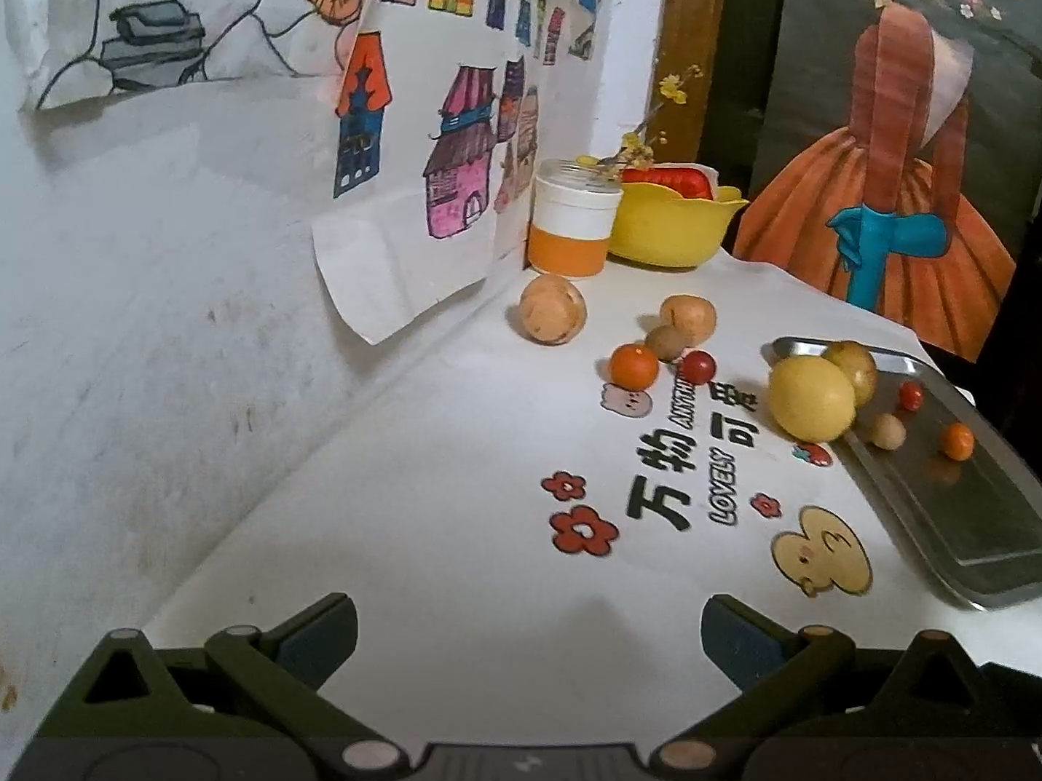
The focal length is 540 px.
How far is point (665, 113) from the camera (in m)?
0.60
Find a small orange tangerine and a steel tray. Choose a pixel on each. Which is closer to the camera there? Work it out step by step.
Small orange tangerine: at (631, 365), depth ≈ 33.2 cm
Steel tray: at (983, 522), depth ≈ 27.3 cm
Depths: 27.3 < 33.2
Closer: steel tray
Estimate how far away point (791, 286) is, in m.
0.62
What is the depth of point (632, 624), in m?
0.20
